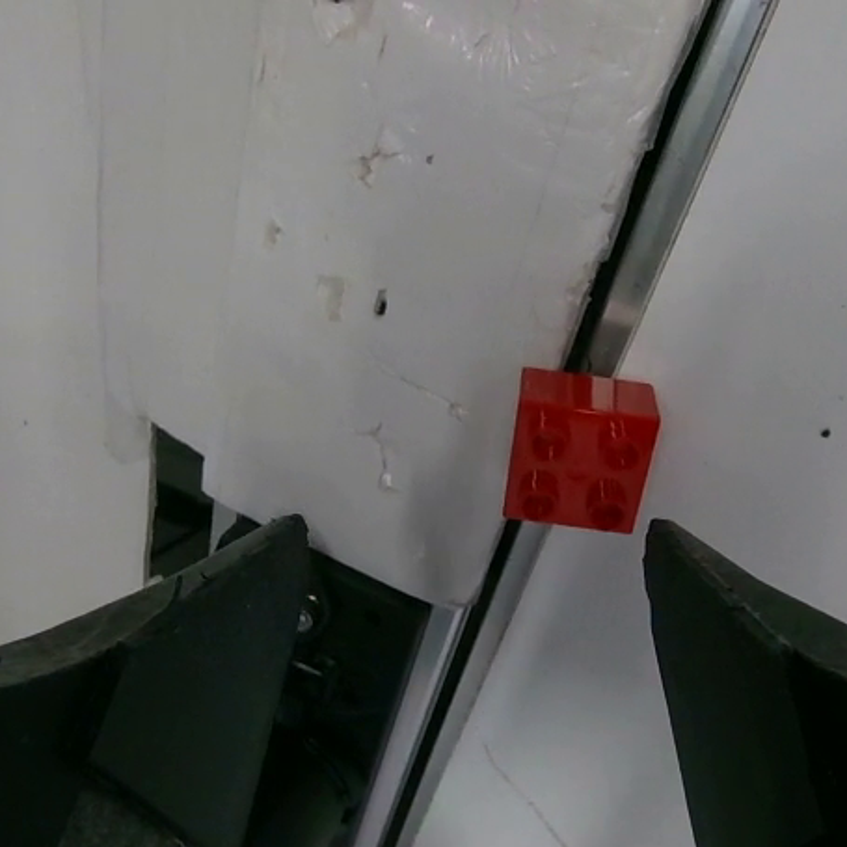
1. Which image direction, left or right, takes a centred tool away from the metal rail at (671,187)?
left
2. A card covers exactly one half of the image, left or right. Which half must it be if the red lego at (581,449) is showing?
left
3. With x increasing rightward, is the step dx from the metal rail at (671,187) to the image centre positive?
no
